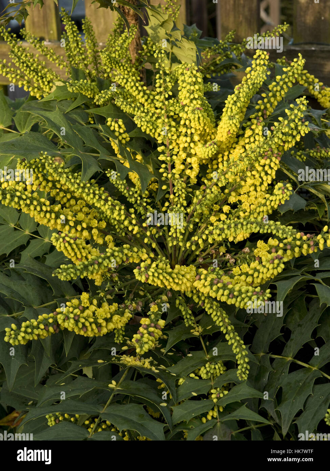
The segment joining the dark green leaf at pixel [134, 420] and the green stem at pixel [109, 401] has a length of 5.1 centimetres.
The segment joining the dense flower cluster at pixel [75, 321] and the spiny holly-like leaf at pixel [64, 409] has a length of 11.3 centimetres.
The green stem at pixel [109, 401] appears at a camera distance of 94.4 centimetres.
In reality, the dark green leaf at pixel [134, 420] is 3.3 centimetres wide.
